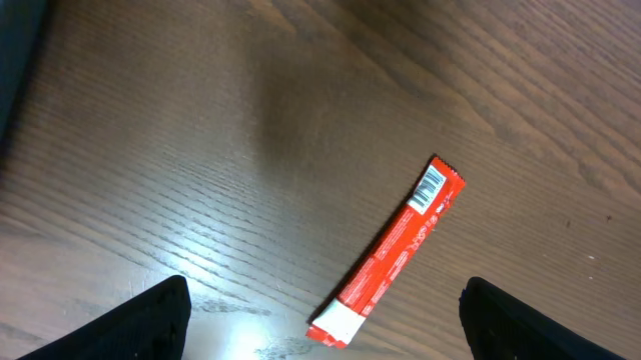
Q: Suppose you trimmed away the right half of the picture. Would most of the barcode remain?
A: no
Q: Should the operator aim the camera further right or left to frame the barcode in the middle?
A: right
